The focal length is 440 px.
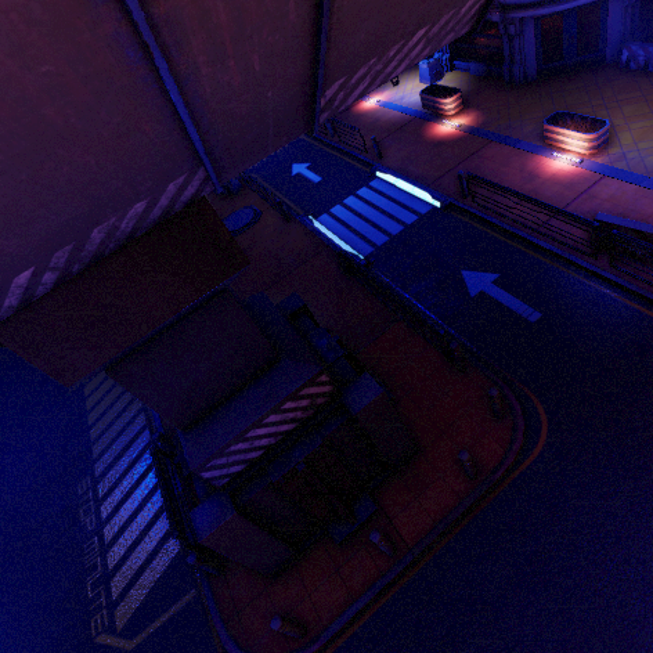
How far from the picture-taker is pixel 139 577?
11.5 m

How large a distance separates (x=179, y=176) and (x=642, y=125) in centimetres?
1660

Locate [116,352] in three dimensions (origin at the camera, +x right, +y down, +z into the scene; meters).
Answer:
(-2.63, 0.28, 6.00)

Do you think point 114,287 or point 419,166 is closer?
point 114,287

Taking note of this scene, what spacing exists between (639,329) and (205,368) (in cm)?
977

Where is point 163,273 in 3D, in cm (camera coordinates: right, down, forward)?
(-198, -70, 570)

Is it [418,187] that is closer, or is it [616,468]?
[616,468]

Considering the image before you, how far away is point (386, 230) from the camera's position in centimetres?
1601

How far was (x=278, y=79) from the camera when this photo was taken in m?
4.09

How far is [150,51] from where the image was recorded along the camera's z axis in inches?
112

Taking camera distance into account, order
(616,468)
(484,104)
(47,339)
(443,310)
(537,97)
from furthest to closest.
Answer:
(484,104) → (537,97) → (443,310) → (616,468) → (47,339)

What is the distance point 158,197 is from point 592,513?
913 cm

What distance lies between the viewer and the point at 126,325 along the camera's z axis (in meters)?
5.86

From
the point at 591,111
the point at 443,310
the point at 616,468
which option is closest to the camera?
the point at 616,468

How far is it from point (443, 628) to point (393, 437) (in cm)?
335

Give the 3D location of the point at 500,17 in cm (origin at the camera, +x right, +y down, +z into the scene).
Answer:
(718, -1281, 1651)

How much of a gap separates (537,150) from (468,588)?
560 inches

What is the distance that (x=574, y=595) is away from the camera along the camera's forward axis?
7.76 m

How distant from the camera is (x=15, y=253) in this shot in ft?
13.7

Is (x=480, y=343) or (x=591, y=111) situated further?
(x=591, y=111)

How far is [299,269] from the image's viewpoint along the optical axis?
16.2 metres

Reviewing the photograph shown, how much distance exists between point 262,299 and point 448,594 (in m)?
6.77

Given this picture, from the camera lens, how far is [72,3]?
234cm
